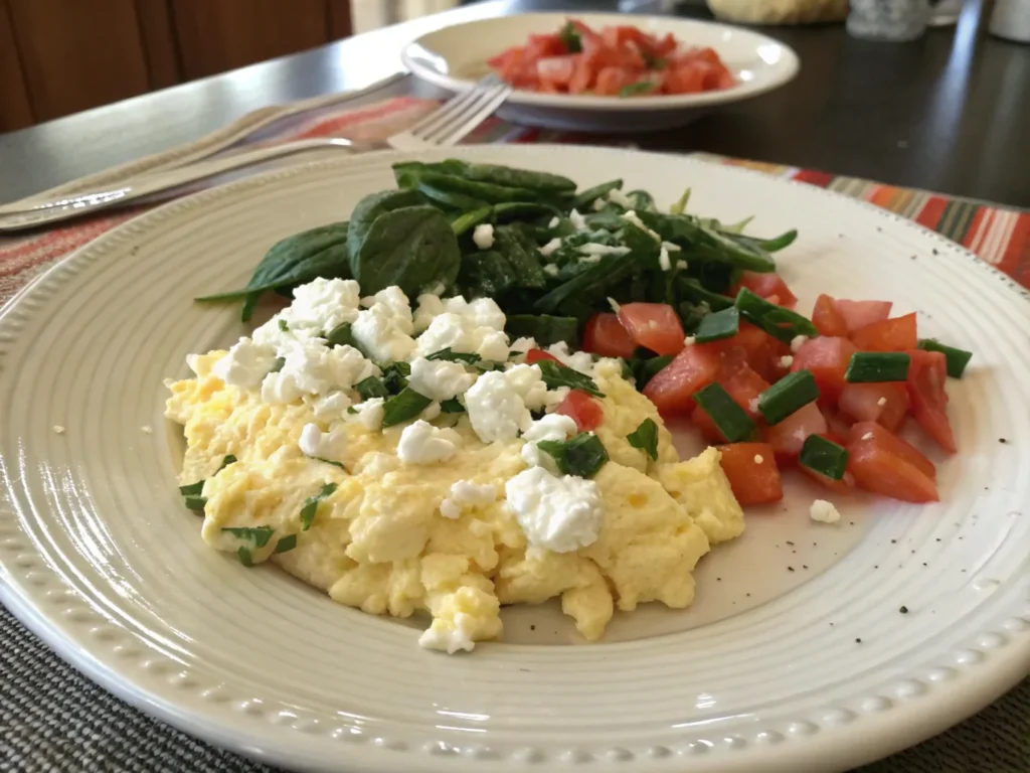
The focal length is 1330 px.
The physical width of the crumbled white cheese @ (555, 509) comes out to 0.8 inches.
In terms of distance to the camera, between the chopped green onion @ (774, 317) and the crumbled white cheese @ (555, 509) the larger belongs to the chopped green onion.
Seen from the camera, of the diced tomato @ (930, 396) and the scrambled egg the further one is the diced tomato.
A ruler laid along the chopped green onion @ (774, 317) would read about 0.9 inches.
